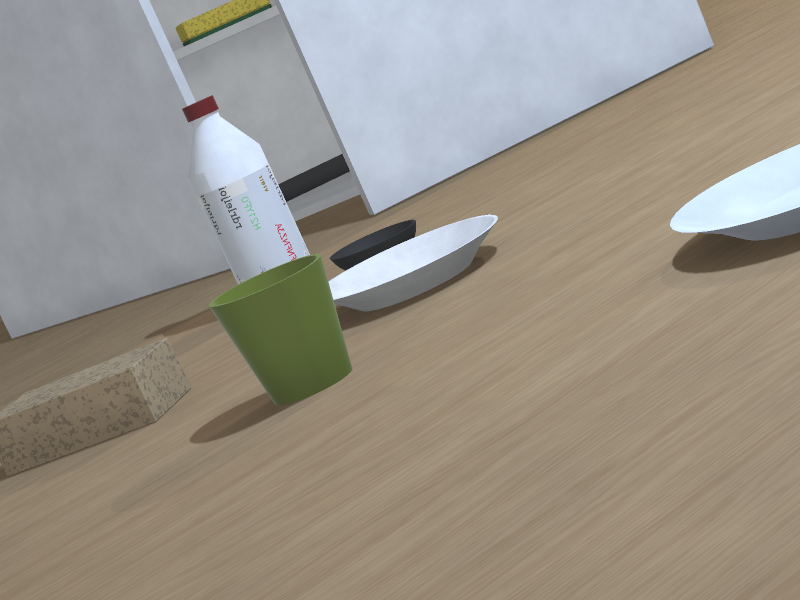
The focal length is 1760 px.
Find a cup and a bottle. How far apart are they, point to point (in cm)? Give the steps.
Cup: at (287, 329), depth ≈ 109.3 cm
Bottle: at (240, 195), depth ≈ 153.2 cm
Difference in the image plane ≈ 12.9 cm
Depth difference = 153.2 − 109.3 = 43.9 cm
Total distance = √(difference in the image plane² + depth difference²) = √(12.9² + 43.9²) = 45.8 cm
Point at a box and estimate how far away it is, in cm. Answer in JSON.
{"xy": [90, 406], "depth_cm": 125.4}
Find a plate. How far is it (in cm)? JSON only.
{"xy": [408, 261], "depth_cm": 138.2}
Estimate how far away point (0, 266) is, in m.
2.113
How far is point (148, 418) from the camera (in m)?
1.246
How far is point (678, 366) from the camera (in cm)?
82.3
